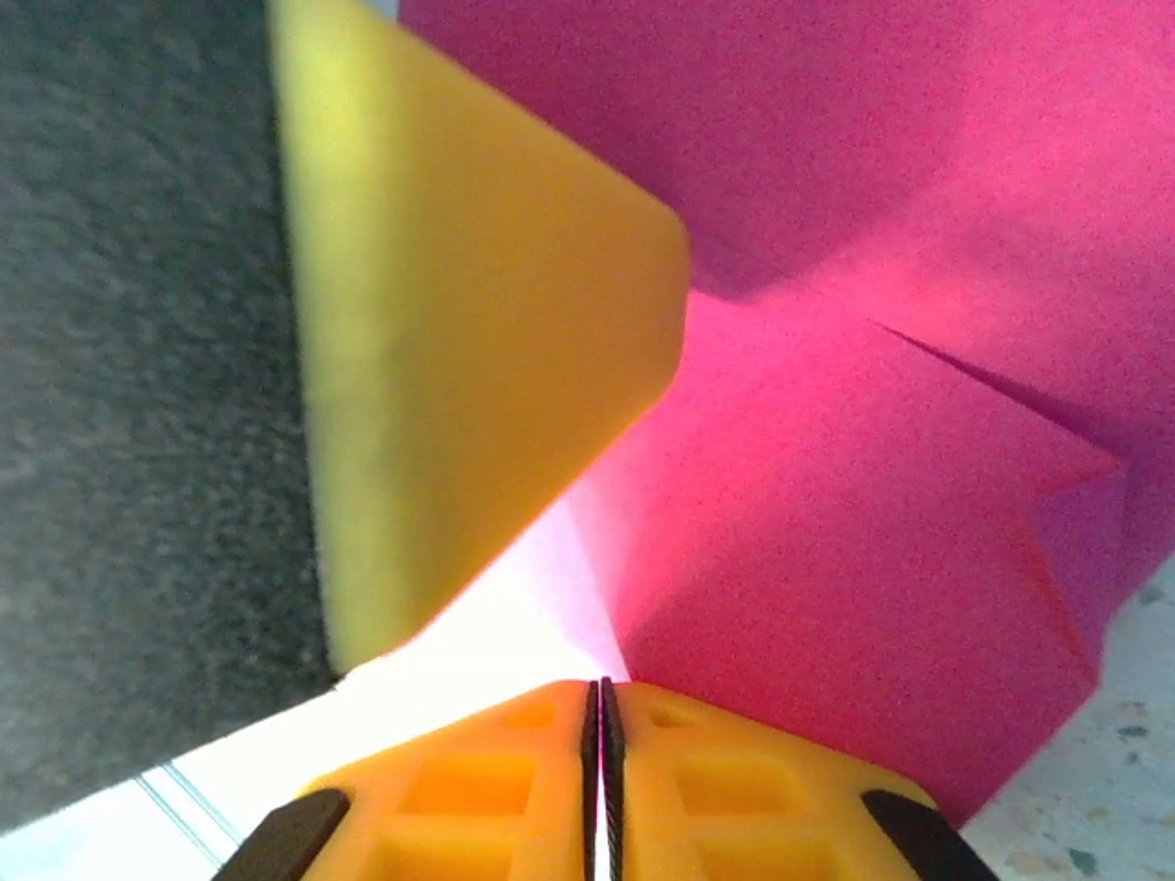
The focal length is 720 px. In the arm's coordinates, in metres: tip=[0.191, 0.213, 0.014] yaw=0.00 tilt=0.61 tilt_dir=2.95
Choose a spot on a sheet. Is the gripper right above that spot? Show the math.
Sheet: at (863, 478)
Going straight down, the gripper lands at: (633, 680)
Error right in the image ≈ 0.028 m
Error up in the image ≈ 0.038 m
Image right, in the arm's axes = (cos(yaw), sin(yaw)) = (cos(0.00), sin(0.00)) = (1.000, 0.000)
Image up, in the arm's axes = (-sin(yaw), cos(yaw)) = (0.000, 1.000)
Move = error right × image right + error up × image up = 0.028 × (1.000, 0.000) + 0.038 × (0.000, 1.000) = (0.028, 0.038) m
Goal = tip + move = (0.191, 0.213) + (0.028, 0.038) = (0.219, 0.251) m
Length of the move = √(0.028² + 0.038²) = 0.047 m
Lined up (within 0.02 m)? 0.047 ≥ 0.02, so no
